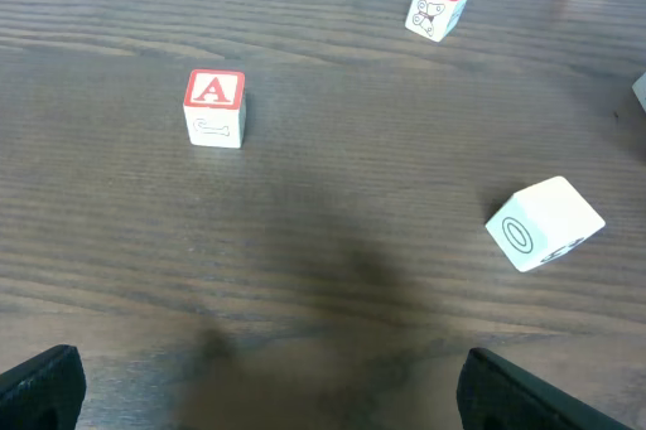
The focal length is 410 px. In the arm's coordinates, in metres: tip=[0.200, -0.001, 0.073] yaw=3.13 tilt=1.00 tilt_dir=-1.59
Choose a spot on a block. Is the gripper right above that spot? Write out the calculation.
Block: pixel (546, 221)
Going straight down, the gripper lands at: (260, 413)
Offset right in the image ≈ 0.126 m
Offset up in the image ≈ 0.075 m
Image right, in the arm's axes = (cos(yaw), sin(yaw)) = (cos(3.13), sin(3.13)) = (-1.000, 0.012)
Image up, in the arm's axes = (-sin(yaw), cos(yaw)) = (-0.012, -1.000)
Move = offset right * image right + offset up * image up = 0.126 * (-1.000, 0.012) + 0.075 * (-0.012, -1.000) = (-0.127, -0.073) m
Goal = tip + move = (0.200, -0.001) + (-0.127, -0.073) = (0.073, -0.074) m
Length of the move = sqrt((-0.127)^2 + (-0.073)^2) = 0.146 m
Lined up (within 0.02 m)? 0.146 >= 0.02, so no
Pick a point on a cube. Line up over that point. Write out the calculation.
Cube: pixel (434, 14)
Going straight down, the gripper lands at: (260, 413)
Offset right in the image ≈ 0.115 m
Offset up in the image ≈ 0.249 m
Image right, in the arm's axes = (cos(yaw), sin(yaw)) = (cos(3.13), sin(3.13)) = (-1.000, 0.012)
Image up, in the arm's axes = (-sin(yaw), cos(yaw)) = (-0.012, -1.000)
Move = offset right * image right + offset up * image up = 0.115 * (-1.000, 0.012) + 0.249 * (-0.012, -1.000) = (-0.118, -0.248) m
Goal = tip + move = (0.200, -0.001) + (-0.118, -0.248) = (0.082, -0.249) m
Length of the move = sqrt((-0.118)^2 + (-0.248)^2) = 0.275 m
Lined up already (within 0.02 m)? 0.275 >= 0.02, so no
